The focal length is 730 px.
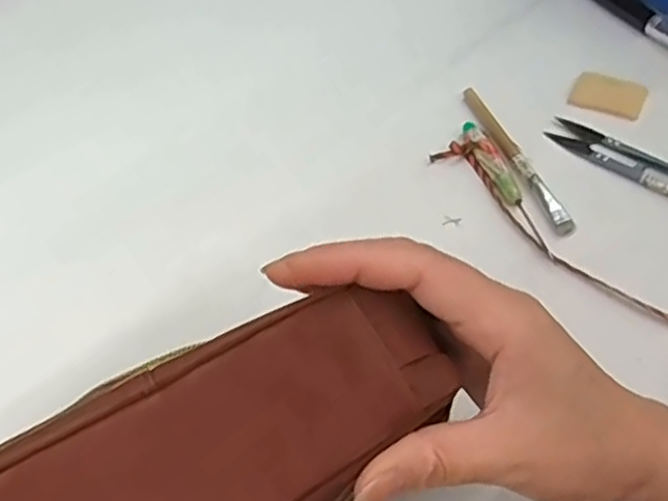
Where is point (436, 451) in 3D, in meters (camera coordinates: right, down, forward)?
(0.034, 0.066, 0.236)

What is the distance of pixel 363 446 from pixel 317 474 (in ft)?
0.06

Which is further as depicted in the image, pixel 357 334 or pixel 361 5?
pixel 361 5

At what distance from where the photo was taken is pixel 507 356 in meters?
0.24

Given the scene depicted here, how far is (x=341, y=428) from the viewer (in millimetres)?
238

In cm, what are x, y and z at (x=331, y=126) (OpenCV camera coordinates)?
(0.0, -9.4, 55.1)

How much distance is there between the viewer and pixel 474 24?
59.7cm

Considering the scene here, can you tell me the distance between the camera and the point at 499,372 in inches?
9.47

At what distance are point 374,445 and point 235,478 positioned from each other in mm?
45

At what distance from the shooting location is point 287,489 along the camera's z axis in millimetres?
234

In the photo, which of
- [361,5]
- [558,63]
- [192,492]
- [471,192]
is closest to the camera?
[192,492]

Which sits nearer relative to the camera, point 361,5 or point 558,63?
point 558,63

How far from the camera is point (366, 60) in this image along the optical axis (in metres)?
0.61

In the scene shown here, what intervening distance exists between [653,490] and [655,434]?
0.02 metres

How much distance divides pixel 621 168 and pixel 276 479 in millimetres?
298

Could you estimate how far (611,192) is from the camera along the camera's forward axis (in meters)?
0.44

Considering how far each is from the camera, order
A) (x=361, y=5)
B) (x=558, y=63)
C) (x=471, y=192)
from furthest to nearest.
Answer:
(x=361, y=5), (x=558, y=63), (x=471, y=192)

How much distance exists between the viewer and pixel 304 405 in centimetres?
24.0

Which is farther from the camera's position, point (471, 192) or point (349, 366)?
point (471, 192)

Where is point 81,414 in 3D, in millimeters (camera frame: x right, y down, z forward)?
(-78, 51, 237)

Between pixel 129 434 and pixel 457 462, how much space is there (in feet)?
0.34

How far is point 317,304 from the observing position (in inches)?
9.80

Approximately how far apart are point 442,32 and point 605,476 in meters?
0.45
